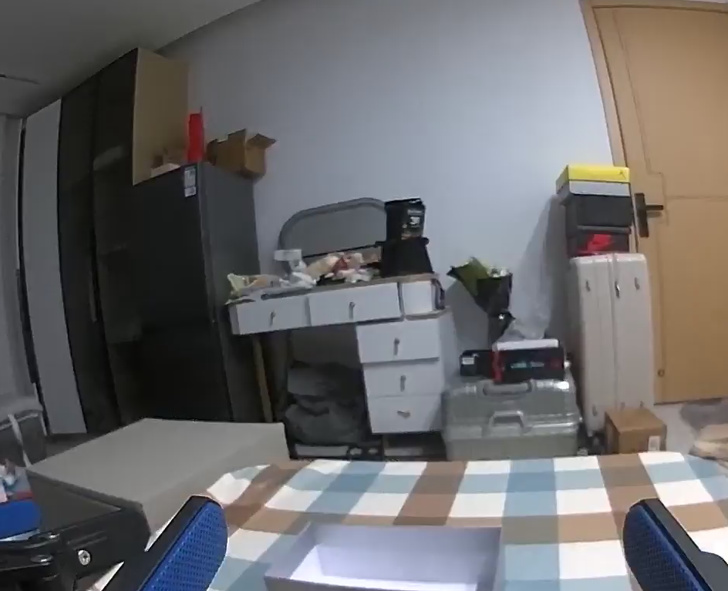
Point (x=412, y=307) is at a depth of 6.1 ft.
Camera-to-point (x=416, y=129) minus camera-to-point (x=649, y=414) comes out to 2.8 ft.
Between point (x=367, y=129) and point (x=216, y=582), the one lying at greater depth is point (x=367, y=129).
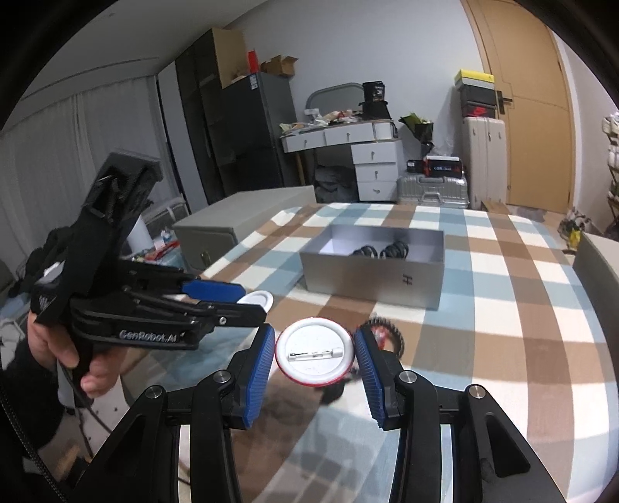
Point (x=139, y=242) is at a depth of 3.3 ft.
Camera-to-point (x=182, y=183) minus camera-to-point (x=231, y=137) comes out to 2.4 ft.
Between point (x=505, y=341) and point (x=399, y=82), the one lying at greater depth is point (x=399, y=82).
